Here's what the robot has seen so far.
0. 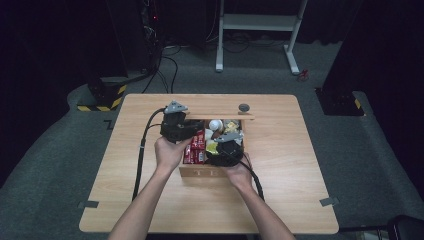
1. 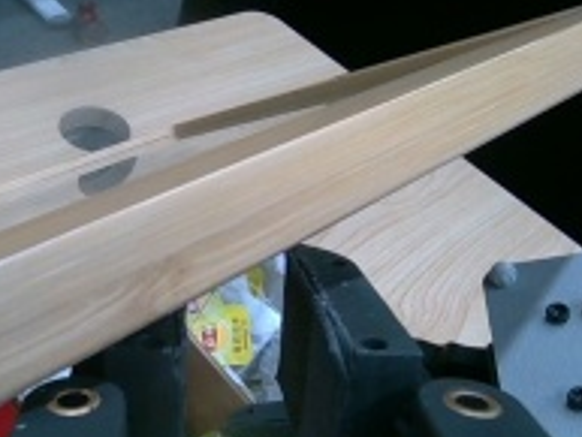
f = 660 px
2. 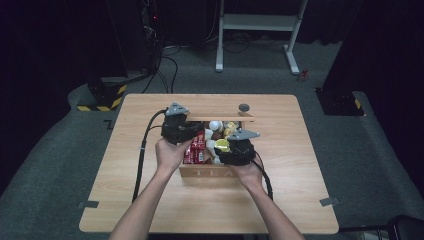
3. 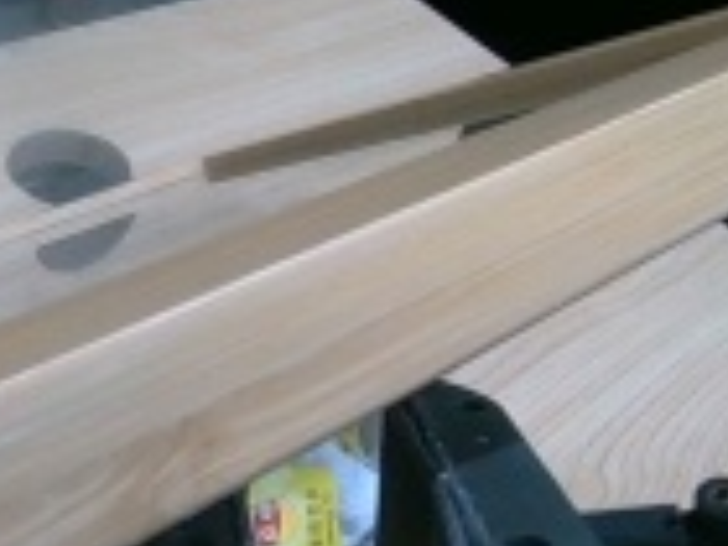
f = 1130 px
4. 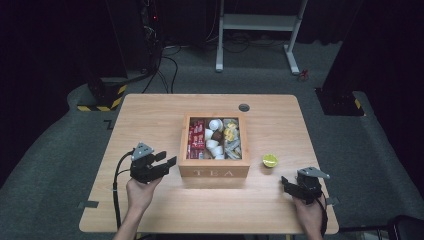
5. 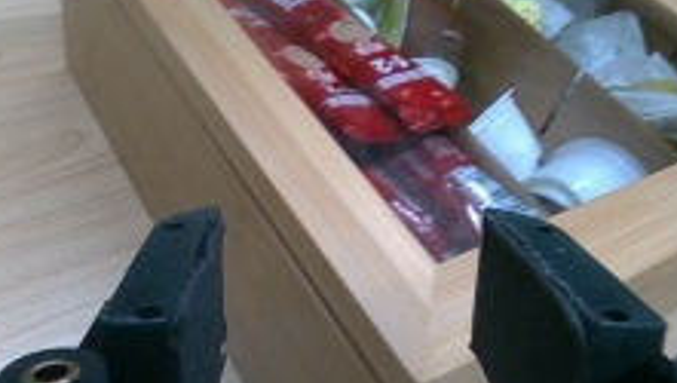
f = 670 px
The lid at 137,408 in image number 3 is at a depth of 7.2 cm.
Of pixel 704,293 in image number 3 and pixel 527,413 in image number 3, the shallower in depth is pixel 527,413 in image number 3.
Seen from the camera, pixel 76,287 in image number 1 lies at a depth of 6.9 cm.
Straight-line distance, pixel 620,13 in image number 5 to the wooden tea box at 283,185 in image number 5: 20.9 cm.
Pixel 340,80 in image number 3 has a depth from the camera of 54.6 cm.
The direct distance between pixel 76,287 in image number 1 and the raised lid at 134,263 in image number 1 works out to 0.8 cm.
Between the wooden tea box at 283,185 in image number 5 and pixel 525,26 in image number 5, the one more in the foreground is the wooden tea box at 283,185 in image number 5.
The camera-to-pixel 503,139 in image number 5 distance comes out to 26.1 cm.
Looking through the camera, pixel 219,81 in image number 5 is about 18.5 cm away.
